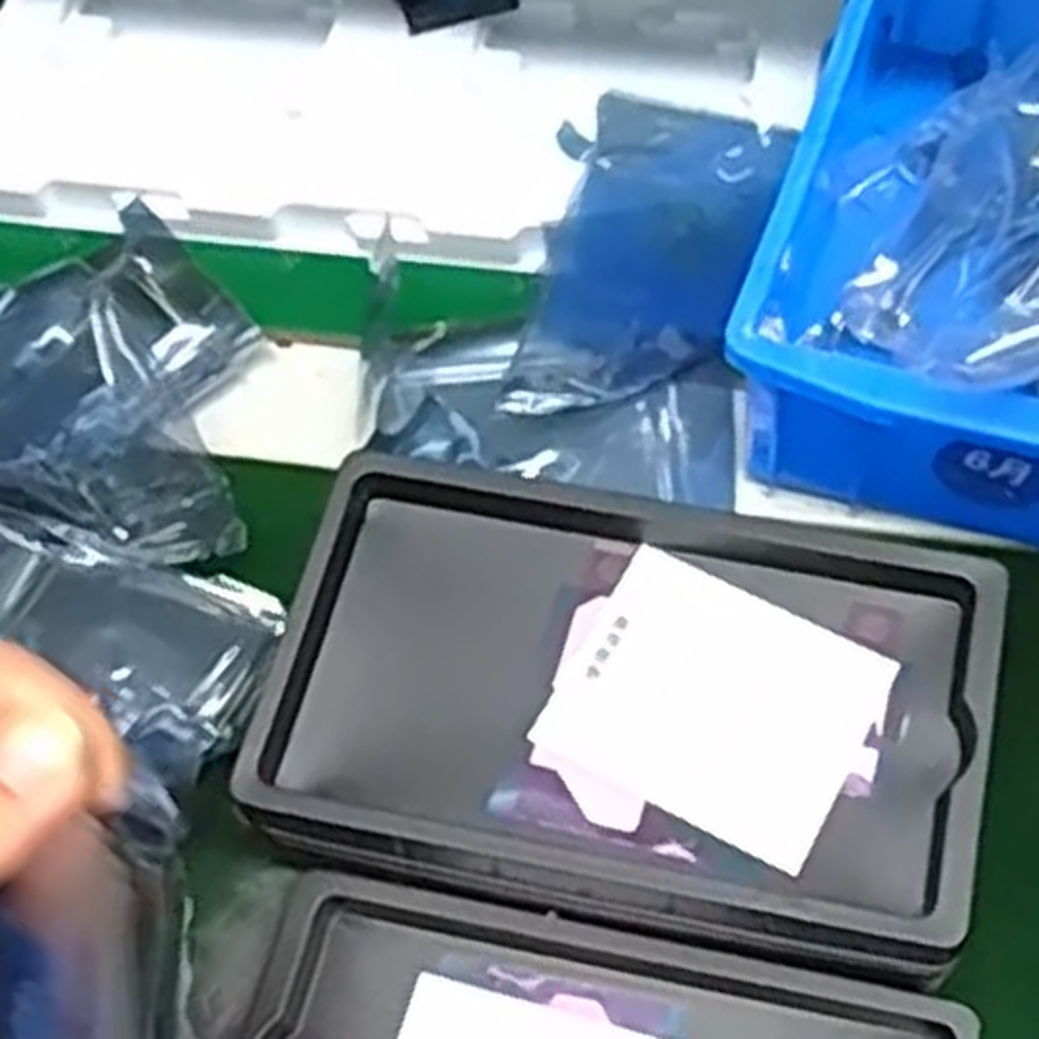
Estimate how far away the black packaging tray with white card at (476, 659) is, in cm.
32.0
